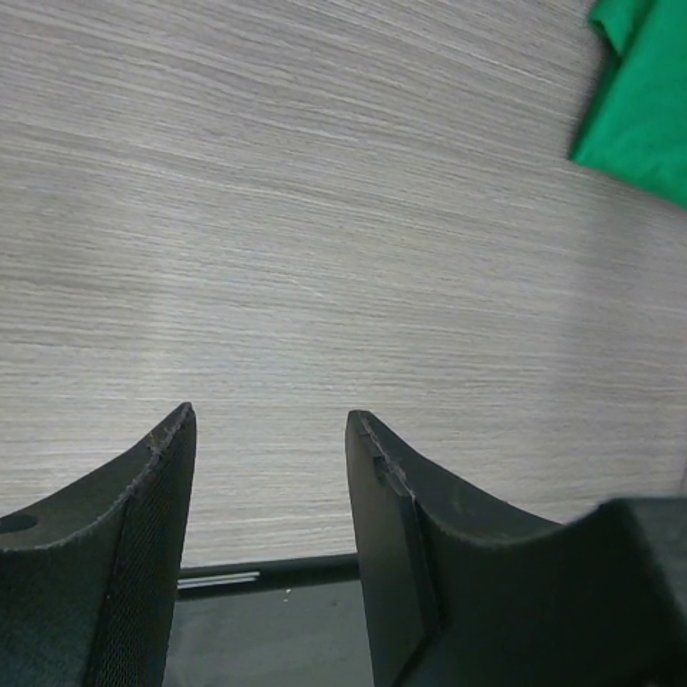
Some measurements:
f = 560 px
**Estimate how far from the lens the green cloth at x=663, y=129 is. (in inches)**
15.9in.

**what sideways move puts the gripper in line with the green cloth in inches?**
Right: 11.0in.

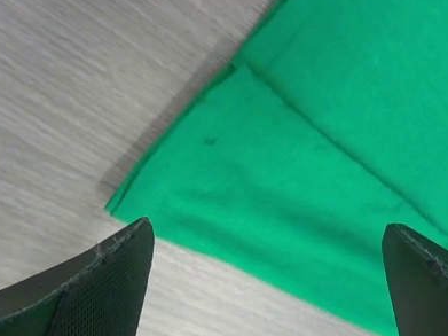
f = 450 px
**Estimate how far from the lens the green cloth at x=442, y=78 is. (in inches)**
9.5in.

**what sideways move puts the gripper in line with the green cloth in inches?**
Right: 3.6in.

